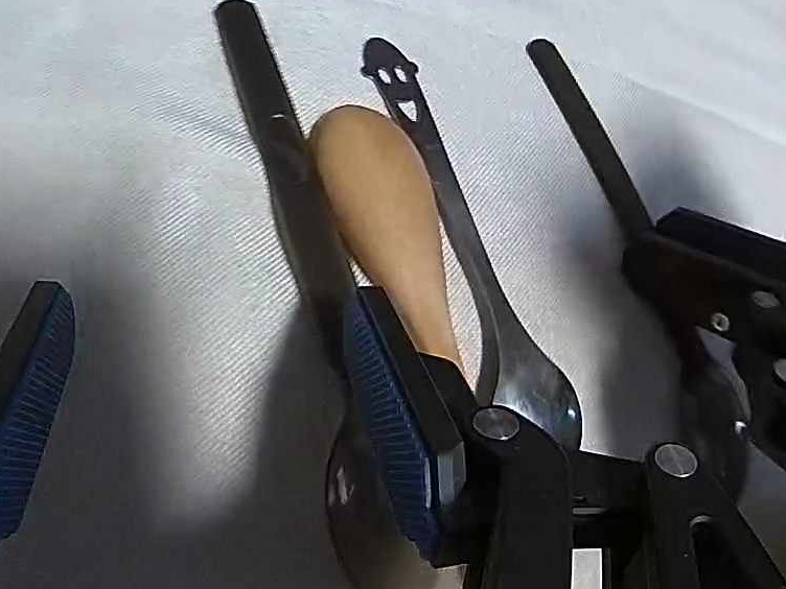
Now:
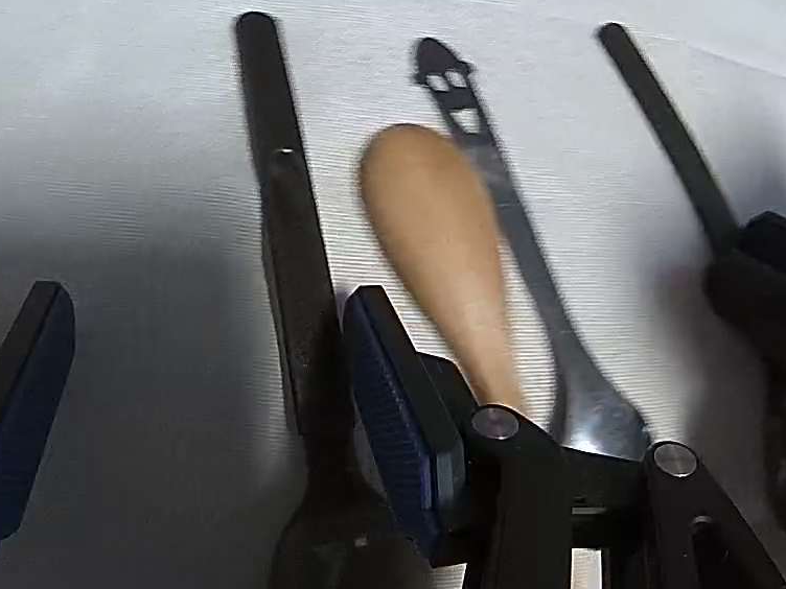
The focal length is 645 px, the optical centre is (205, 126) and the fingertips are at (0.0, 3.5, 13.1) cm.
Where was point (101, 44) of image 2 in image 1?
[85, 12]
